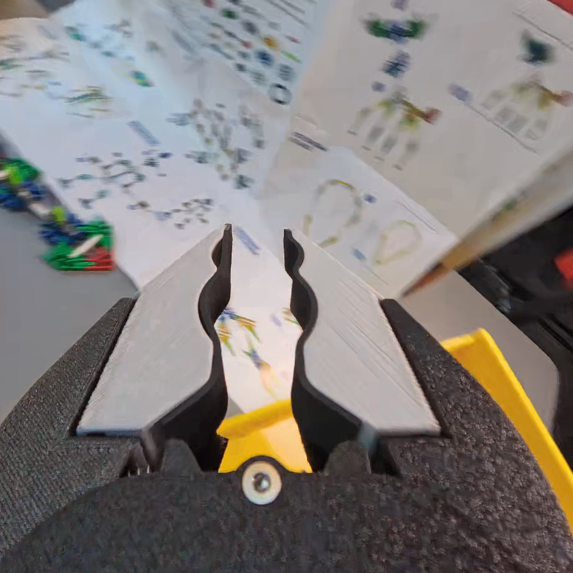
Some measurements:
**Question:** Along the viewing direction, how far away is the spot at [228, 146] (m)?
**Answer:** Its depth is about 0.389 meters.

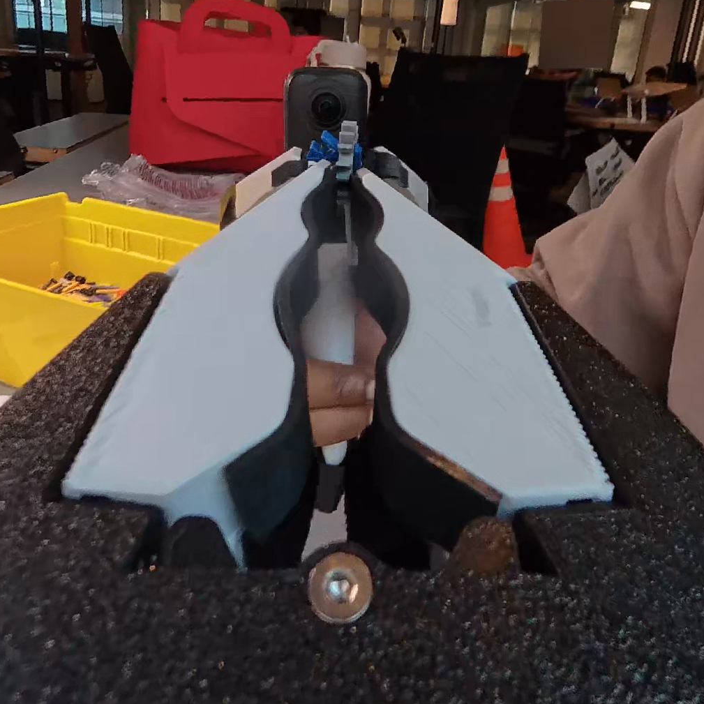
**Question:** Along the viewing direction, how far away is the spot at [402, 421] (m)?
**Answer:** Its depth is about 0.076 meters.

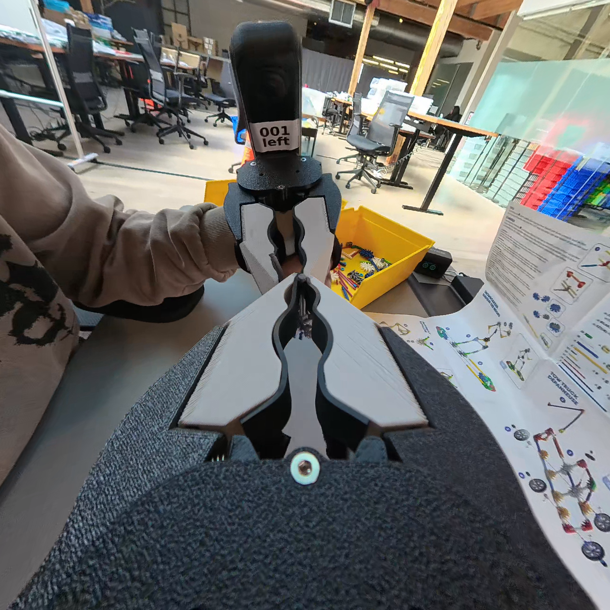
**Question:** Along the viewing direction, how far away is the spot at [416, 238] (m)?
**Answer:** Its depth is about 0.590 meters.

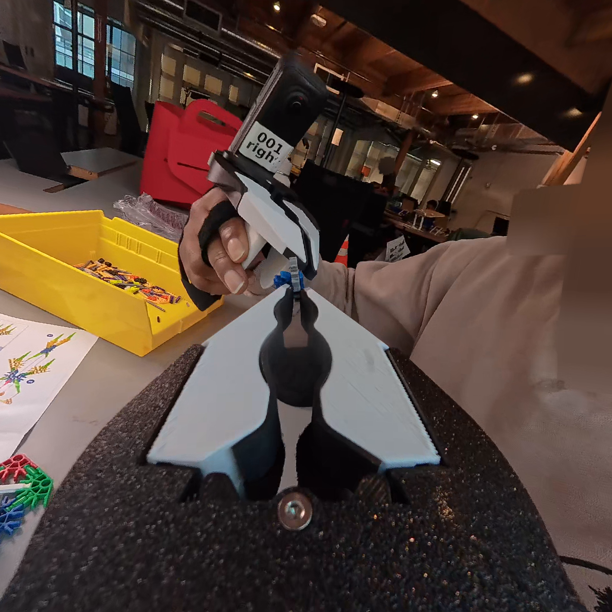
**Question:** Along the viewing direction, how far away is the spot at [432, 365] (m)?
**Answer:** Its depth is about 0.371 meters.

